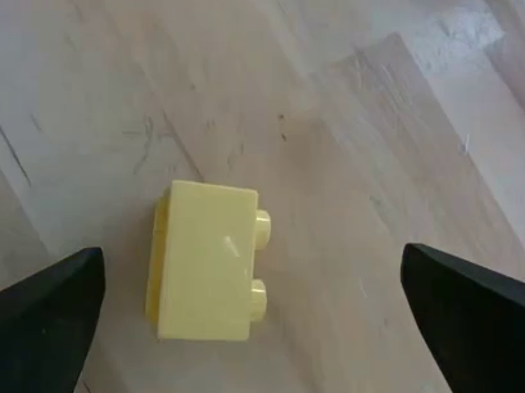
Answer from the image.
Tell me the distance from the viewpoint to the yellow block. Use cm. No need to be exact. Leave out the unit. 8
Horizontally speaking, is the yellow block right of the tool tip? No.
